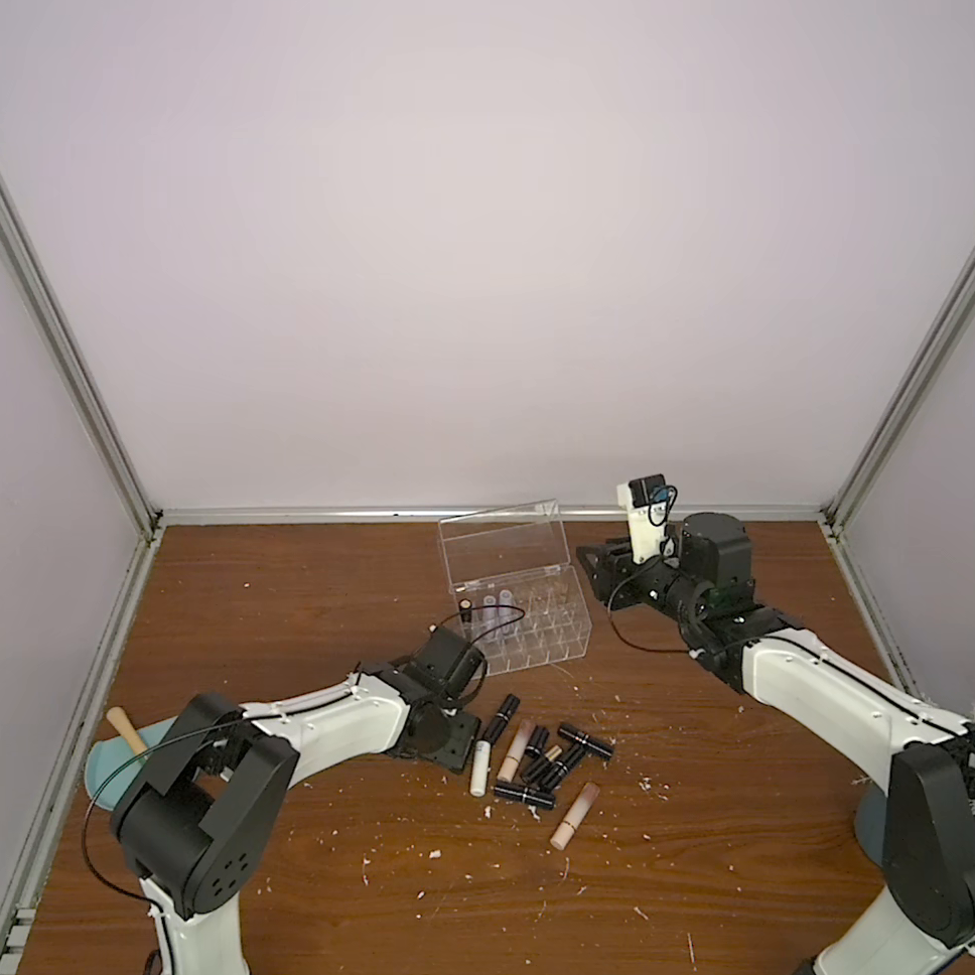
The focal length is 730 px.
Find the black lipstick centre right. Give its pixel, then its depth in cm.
(549, 782), 91.7 cm
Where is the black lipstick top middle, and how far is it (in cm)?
(510, 705), 98.7 cm
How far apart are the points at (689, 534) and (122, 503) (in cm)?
93.8
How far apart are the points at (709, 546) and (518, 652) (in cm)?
41.1
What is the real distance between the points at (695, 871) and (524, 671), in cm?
33.4
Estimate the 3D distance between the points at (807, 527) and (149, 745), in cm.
108.1
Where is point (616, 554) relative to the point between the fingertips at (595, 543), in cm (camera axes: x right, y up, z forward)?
0.2, -1.7, -10.4
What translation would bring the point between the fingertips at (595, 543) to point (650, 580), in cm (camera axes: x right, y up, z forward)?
3.5, -4.6, -11.6
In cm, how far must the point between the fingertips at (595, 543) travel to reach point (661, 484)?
13.9
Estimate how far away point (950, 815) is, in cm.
46.1
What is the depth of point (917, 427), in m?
1.078
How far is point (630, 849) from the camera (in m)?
0.878
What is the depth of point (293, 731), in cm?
54.6
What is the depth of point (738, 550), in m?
0.678
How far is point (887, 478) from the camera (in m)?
1.164
